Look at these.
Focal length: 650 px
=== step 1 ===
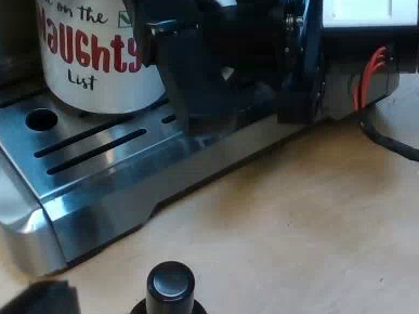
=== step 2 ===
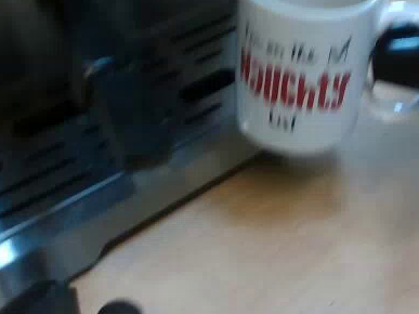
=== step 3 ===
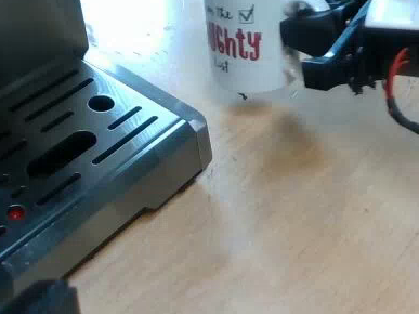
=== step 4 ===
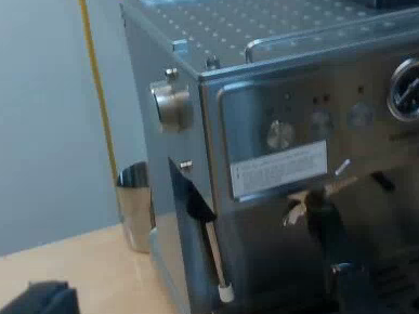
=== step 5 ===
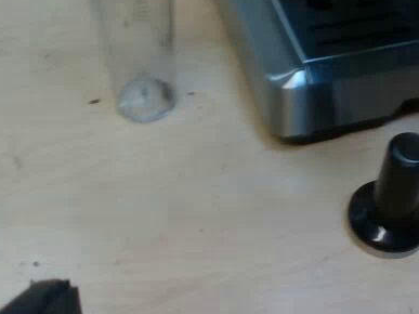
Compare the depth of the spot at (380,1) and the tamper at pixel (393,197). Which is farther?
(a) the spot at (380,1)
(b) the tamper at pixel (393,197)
a
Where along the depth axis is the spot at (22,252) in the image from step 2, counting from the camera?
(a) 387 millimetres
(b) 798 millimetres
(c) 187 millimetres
a
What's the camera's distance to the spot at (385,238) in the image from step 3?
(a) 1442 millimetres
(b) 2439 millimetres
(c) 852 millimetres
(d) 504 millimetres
d
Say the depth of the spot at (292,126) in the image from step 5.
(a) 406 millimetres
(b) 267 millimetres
a
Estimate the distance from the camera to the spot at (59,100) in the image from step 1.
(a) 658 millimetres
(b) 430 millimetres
b
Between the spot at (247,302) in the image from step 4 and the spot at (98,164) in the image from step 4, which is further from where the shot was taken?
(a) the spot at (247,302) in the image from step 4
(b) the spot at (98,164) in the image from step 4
b
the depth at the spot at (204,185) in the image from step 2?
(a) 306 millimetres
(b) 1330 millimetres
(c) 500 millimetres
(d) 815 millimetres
c
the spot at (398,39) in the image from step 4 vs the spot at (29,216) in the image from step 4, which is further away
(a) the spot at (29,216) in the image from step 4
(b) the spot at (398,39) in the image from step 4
a
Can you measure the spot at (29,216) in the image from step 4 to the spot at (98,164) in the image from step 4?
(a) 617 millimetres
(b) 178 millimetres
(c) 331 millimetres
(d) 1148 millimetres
b
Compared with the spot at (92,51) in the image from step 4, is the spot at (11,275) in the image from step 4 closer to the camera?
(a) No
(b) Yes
b
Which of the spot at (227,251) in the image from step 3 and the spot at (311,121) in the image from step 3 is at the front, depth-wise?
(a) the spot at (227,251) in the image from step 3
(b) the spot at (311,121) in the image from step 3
a
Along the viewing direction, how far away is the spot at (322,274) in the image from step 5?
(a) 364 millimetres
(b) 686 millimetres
a
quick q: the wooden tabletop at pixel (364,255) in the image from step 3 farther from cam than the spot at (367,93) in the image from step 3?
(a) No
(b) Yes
a
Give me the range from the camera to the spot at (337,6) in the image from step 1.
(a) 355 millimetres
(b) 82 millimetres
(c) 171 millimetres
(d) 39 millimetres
a
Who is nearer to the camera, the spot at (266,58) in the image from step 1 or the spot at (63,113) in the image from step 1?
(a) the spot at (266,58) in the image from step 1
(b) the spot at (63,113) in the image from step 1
a
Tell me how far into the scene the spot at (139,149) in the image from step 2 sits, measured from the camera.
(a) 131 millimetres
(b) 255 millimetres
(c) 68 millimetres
b
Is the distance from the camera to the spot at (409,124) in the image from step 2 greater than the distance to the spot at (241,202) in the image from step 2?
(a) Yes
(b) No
a
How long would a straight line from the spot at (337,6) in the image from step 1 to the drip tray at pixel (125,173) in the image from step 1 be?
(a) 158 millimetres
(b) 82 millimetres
a
